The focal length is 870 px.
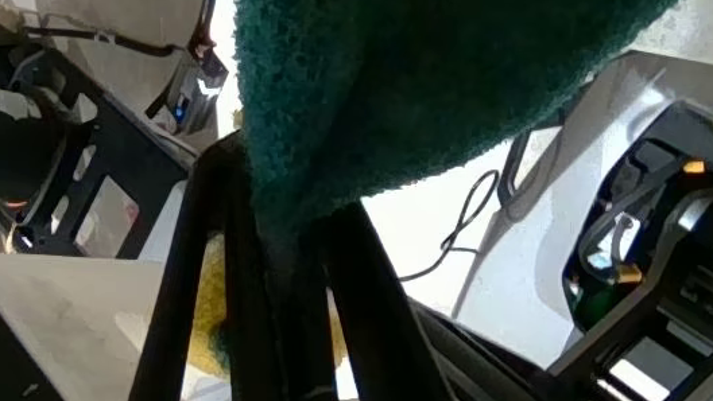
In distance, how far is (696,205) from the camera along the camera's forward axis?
1026 mm

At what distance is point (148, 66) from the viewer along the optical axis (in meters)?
2.138

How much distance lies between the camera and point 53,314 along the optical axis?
1.026ft

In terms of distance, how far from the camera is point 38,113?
61.7 centimetres

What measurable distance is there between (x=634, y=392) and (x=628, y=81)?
33.4cm

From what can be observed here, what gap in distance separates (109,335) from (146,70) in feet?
6.293

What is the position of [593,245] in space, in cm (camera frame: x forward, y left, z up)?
(110.7, -27.4, -5.4)

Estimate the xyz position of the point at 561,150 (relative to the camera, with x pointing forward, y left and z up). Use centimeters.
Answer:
(109.8, -23.5, 6.0)

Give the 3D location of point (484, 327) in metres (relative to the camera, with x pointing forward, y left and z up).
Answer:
(1.252, -0.168, -0.176)

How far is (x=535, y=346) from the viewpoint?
1202mm

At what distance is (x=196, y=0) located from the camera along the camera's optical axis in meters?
2.014

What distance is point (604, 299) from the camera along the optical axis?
111.7cm

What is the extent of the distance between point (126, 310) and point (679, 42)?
0.728ft

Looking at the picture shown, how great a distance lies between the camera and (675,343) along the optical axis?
992 mm

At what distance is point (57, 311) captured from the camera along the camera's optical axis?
1.036 feet
